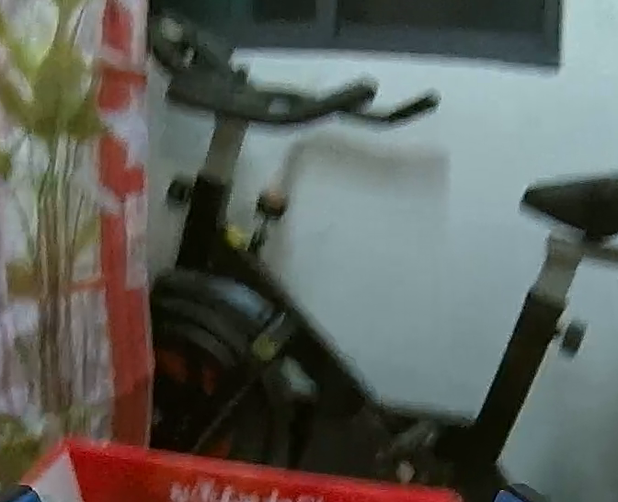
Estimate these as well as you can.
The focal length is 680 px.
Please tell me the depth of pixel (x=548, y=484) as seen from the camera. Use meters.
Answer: 1.318 m.
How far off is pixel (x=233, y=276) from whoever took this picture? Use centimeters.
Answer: 118.4 cm.
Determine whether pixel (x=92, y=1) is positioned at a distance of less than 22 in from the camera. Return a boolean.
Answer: False
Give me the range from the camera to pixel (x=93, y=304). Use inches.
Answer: 39.2 in.
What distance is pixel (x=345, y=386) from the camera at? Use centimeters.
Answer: 113.3 cm.
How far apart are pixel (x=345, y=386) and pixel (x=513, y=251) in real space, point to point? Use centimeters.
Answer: 42.6 cm.
